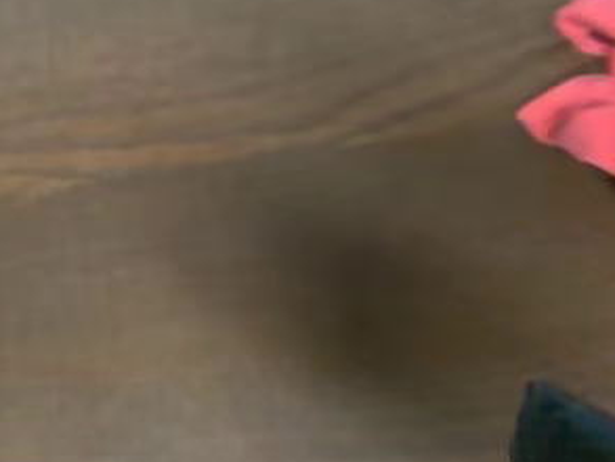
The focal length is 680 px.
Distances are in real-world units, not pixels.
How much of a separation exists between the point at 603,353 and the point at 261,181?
0.18 m

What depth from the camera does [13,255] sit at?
356mm

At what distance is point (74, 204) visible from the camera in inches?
14.52

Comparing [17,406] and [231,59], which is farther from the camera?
[231,59]

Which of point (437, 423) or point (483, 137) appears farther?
point (483, 137)

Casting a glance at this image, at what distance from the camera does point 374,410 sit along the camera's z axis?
32.5 centimetres

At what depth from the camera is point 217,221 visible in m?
0.36

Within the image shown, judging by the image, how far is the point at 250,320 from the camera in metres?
0.34

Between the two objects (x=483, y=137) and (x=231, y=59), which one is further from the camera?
(x=231, y=59)

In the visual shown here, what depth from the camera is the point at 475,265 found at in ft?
1.17

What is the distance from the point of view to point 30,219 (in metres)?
0.36

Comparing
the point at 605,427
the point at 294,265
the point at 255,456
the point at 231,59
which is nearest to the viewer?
the point at 605,427

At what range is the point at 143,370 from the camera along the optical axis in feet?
1.08

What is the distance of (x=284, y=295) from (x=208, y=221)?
0.190 ft

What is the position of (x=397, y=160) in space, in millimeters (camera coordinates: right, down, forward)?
(46, -38, 382)

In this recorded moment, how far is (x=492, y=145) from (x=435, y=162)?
0.03 metres

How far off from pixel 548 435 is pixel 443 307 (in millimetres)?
252

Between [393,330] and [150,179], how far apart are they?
15.3 centimetres

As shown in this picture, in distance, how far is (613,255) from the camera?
1.177 feet

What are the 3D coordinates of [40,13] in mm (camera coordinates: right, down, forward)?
(-180, -148, 433)

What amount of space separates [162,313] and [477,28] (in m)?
0.25

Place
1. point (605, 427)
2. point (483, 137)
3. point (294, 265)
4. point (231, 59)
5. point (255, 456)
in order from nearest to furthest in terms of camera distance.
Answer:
point (605, 427) < point (255, 456) < point (294, 265) < point (483, 137) < point (231, 59)

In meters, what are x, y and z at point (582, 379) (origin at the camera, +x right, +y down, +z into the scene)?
(0.118, 0.064, 0.332)
